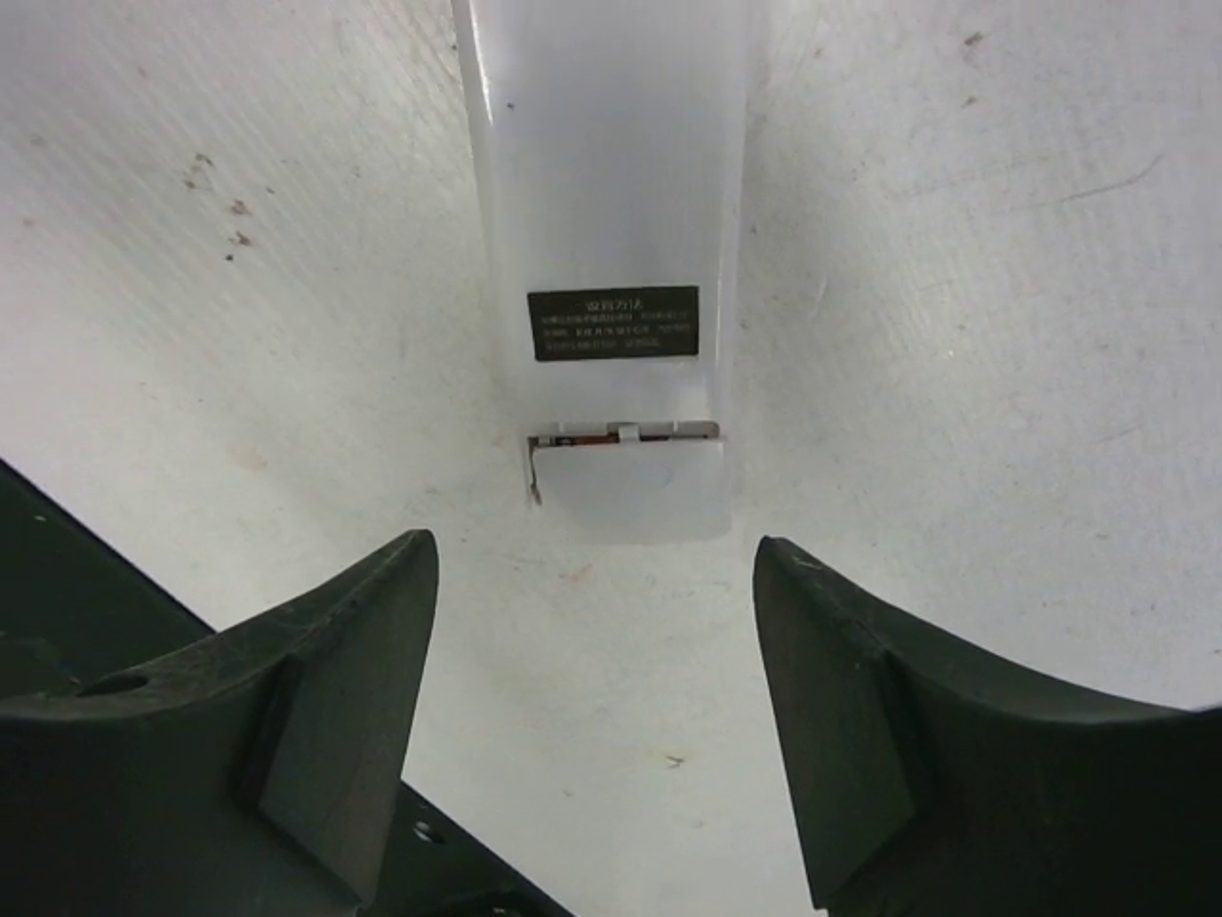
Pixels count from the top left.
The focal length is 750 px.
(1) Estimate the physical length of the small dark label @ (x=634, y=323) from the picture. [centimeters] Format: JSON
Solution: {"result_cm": 3.6}
